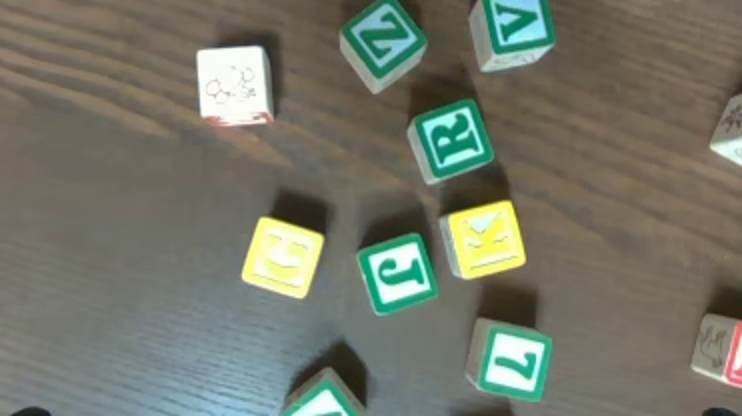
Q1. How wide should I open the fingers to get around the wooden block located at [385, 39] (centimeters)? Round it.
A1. Close to 3 centimeters.

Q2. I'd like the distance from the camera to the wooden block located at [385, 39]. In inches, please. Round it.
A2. 12 inches from the camera.

